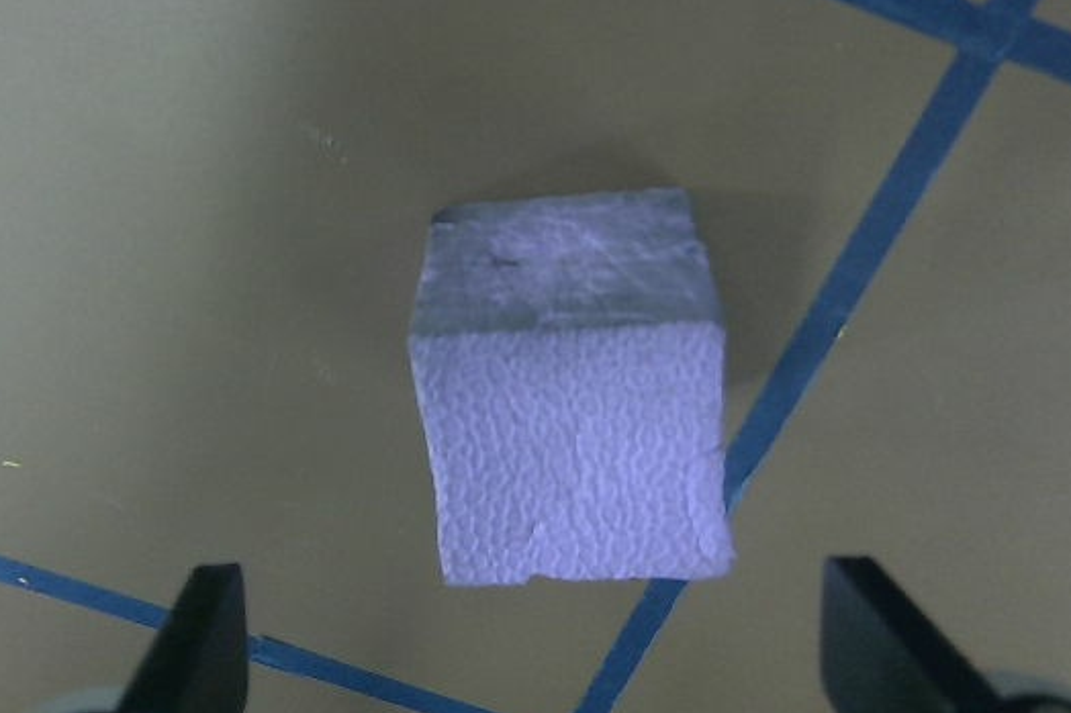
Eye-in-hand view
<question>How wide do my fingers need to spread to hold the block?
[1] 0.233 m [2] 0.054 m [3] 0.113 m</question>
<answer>[2]</answer>
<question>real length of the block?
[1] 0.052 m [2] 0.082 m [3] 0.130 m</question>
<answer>[2]</answer>
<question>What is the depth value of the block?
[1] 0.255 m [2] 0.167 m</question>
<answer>[2]</answer>
